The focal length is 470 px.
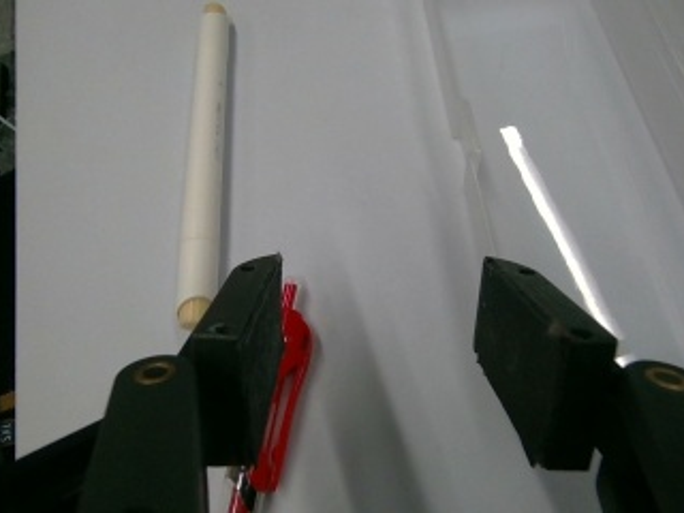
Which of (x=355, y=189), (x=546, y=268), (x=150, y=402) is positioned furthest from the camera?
(x=355, y=189)

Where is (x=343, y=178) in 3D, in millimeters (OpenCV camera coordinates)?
(0, -28, 170)

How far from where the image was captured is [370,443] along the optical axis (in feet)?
0.429

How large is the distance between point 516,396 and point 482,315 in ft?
0.067

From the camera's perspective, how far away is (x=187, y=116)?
191 mm

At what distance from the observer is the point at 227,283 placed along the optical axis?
0.088 metres

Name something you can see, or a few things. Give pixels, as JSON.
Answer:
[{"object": "clear plastic case", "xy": [567, 161]}, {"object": "red pen", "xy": [285, 394]}]

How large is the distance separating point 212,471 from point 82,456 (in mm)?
73

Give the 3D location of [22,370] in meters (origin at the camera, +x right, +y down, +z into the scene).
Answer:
(-0.106, 0.038, 0.151)

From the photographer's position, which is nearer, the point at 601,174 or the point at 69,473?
the point at 69,473

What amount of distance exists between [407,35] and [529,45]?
49 millimetres

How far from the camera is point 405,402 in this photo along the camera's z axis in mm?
134

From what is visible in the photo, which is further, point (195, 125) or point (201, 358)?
point (195, 125)

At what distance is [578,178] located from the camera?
6.26 inches

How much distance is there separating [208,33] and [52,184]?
0.294ft

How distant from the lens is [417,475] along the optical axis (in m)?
0.126

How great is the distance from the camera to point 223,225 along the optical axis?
0.167 meters

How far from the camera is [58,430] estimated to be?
0.465 feet
